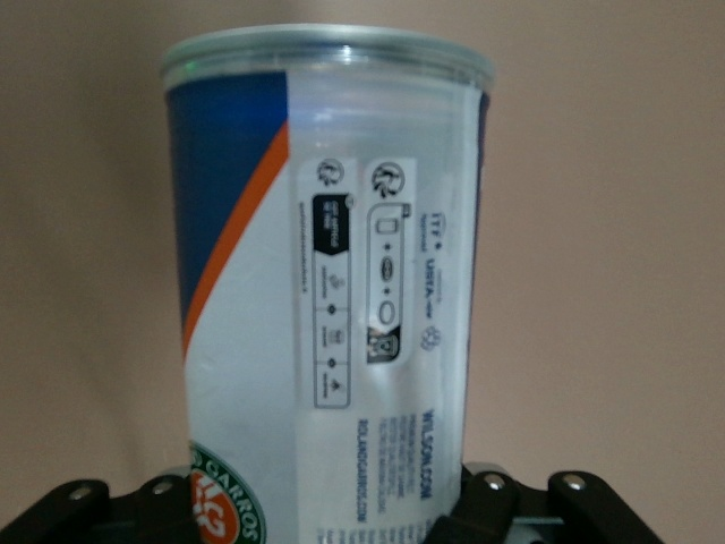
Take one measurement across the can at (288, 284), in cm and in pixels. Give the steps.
True size ≈ 6.6 cm
Endpoints: (179, 284), (471, 284)
Size in pixels = 471 − 179 = 292 px
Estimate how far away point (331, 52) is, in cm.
8.2
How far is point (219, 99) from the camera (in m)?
0.084
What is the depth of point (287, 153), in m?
0.083
